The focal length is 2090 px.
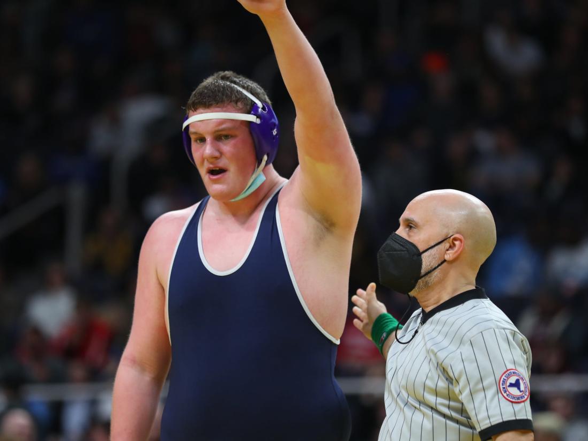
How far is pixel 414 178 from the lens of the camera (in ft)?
69.2

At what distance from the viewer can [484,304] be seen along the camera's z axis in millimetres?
6208

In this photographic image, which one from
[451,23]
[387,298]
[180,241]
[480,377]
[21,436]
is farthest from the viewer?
[451,23]

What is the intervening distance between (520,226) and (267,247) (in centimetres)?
1306

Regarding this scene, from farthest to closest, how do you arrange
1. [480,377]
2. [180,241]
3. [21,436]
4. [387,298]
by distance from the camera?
[387,298] → [21,436] → [180,241] → [480,377]

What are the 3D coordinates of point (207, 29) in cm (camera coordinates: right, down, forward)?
(-112, -247, 2708)

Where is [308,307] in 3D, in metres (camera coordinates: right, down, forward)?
(0.04, 0.27, 6.46)

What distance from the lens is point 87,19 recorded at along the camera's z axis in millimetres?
28306

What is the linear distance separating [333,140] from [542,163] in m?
15.0

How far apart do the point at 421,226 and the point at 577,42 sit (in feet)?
55.7

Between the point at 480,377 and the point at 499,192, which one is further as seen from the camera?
the point at 499,192

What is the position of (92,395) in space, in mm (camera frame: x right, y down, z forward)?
(-1659, 1447, 17278)

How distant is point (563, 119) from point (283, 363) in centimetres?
1550

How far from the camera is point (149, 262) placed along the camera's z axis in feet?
23.2

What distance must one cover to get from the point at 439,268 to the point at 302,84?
0.78 m

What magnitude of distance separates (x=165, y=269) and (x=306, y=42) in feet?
3.80

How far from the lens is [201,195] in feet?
72.1

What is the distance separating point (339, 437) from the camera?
653cm

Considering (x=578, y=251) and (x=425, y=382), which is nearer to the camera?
(x=425, y=382)

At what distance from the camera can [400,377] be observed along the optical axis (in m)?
6.29

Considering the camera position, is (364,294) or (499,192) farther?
(499,192)

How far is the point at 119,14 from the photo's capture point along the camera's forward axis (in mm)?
28698

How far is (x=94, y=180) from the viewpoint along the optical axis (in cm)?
2431
